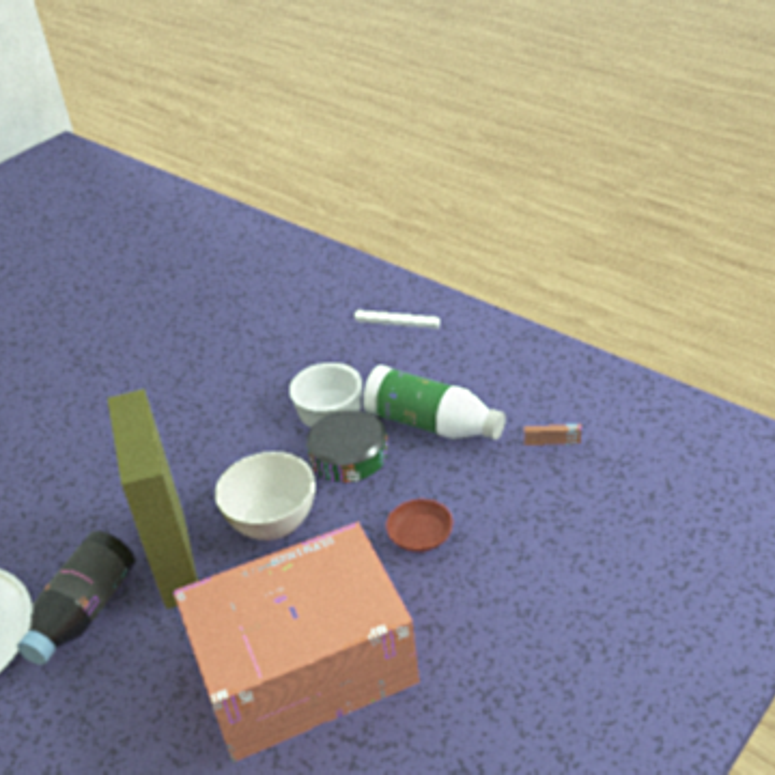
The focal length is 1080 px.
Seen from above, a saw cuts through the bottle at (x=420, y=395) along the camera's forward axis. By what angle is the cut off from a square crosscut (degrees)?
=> 29°
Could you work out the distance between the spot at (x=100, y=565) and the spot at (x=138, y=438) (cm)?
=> 14.2 cm
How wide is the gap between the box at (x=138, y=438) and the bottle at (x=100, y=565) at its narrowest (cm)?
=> 1.7 cm
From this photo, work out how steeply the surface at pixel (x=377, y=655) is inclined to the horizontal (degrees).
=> 90°
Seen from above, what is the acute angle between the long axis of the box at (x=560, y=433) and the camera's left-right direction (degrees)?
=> 3°
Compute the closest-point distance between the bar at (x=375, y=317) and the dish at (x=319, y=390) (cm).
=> 12.7 cm
